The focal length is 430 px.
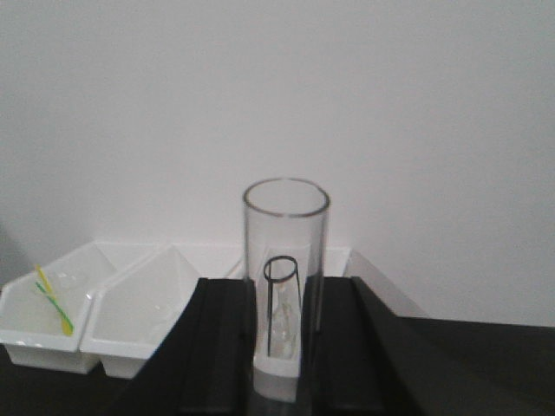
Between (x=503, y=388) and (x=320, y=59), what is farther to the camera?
(x=320, y=59)

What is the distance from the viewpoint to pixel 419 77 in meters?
0.572

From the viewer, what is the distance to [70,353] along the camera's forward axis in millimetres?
568

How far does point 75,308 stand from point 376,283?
0.467 m

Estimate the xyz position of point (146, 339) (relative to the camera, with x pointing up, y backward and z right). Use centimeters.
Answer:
(-21.0, -62.2, -18.9)

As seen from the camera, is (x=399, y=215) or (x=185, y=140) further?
(x=185, y=140)

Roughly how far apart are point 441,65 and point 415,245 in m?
0.251

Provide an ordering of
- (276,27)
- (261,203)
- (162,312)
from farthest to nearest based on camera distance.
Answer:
(162,312), (276,27), (261,203)

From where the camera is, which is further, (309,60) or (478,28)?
(309,60)

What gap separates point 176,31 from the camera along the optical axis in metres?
0.649

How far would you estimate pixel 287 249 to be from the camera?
10.9 cm

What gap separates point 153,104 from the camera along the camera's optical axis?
27.09 inches

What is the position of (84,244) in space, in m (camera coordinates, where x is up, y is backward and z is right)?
(-0.094, -0.796, -0.354)

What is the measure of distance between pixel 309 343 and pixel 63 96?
76.0 centimetres

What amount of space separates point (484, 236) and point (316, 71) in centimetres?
32.6

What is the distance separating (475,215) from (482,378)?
207 millimetres

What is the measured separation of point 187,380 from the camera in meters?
0.076

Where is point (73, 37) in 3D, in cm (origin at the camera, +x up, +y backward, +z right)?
(25.3, -70.1, -33.0)

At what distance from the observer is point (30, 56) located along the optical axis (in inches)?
28.85

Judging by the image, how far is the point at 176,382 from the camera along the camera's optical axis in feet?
0.246

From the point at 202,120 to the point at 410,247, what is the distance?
368 millimetres

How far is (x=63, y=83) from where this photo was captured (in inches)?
28.58

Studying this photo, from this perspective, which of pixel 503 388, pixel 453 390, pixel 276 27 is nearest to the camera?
pixel 453 390
